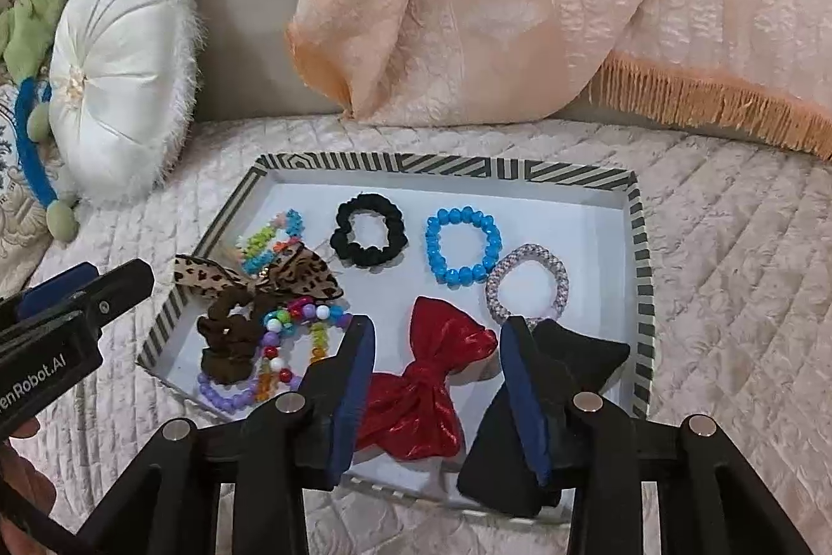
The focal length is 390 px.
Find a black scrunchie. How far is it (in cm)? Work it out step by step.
Pixel: (365, 258)
Opposite edges: (333, 250), (400, 213)
Size in the image = sqrt((400 - 333)**2 + (250 - 213)**2) = 77 px
Actual size ~ 5.8 cm
Depth = focal length * actual size / size in the image = 390 * 5.8 / 77 = 29.4 cm
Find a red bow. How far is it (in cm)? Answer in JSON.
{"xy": [412, 421], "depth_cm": 18.6}
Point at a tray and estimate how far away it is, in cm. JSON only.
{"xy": [584, 211], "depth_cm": 28.1}
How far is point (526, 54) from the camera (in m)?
0.306
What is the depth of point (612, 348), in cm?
18.3
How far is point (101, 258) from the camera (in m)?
0.370
